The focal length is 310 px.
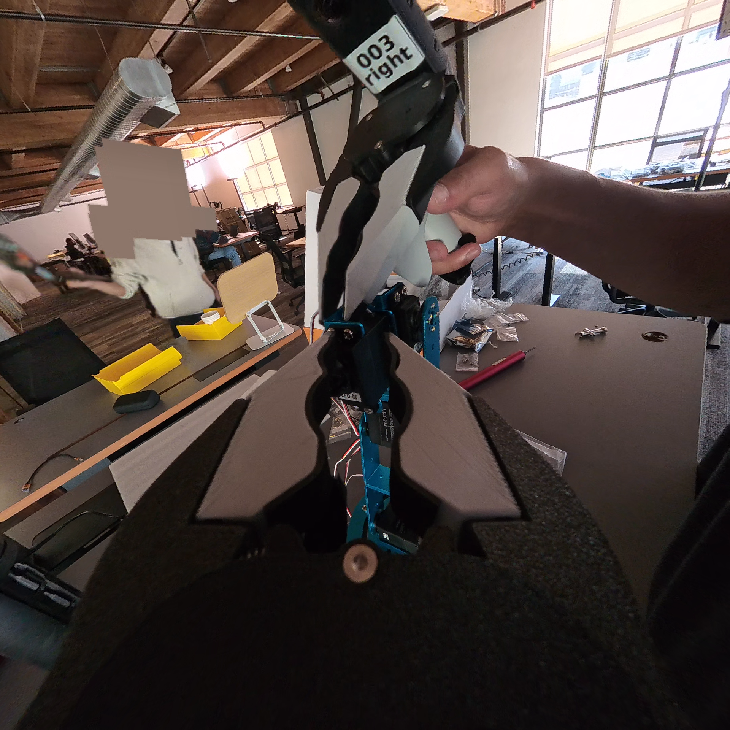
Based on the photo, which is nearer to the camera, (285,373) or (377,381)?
(285,373)

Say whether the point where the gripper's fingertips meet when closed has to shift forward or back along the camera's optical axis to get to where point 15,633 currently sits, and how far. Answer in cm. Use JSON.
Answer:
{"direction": "forward", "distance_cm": 9.0}

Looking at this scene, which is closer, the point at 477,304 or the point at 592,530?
the point at 592,530

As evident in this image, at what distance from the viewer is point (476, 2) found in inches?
157.19

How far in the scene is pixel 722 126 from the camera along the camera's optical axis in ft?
12.706

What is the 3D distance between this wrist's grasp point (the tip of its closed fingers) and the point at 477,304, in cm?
62.6

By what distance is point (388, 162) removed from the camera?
0.187 metres

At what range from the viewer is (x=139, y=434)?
1140 millimetres

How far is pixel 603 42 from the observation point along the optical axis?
4.162 meters

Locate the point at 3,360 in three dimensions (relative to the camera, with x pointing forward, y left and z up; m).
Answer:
(1.920, 2.263, 0.030)

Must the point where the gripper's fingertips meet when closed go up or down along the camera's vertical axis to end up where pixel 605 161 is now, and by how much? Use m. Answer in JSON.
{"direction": "up", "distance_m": 3.161}

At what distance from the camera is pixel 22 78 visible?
3.710m

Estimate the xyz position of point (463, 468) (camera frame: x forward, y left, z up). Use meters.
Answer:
(0.072, -0.023, -0.024)

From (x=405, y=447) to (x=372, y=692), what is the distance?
45 mm

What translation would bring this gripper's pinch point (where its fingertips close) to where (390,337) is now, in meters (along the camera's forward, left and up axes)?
(-0.026, -0.010, -0.003)

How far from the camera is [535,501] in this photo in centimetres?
6.5

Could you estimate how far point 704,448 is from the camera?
1.392 meters

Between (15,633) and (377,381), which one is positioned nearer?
(377,381)

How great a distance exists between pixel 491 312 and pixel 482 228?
479mm

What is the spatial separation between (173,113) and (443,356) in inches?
192.95

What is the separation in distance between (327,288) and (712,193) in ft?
1.108

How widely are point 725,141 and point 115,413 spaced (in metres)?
6.881

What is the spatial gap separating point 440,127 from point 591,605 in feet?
0.646

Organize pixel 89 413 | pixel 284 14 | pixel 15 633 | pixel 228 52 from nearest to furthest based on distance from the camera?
pixel 15 633
pixel 89 413
pixel 284 14
pixel 228 52

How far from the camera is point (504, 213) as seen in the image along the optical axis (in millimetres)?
256

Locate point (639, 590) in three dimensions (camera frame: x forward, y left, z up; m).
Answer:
(0.272, -0.244, -0.200)

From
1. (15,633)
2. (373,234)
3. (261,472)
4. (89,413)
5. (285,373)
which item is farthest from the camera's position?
(89,413)
